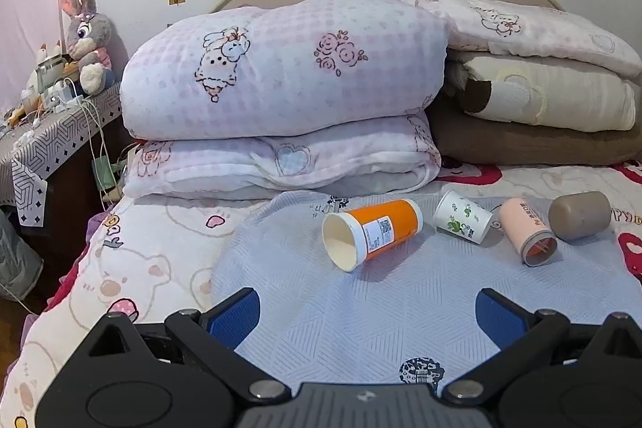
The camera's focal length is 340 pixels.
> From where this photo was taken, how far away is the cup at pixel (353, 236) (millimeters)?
Estimated at 416 mm.
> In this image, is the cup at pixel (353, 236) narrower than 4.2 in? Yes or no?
Yes
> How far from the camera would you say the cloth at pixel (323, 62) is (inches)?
Approximately 19.4 in.
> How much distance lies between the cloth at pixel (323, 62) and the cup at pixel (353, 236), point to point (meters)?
0.281 m
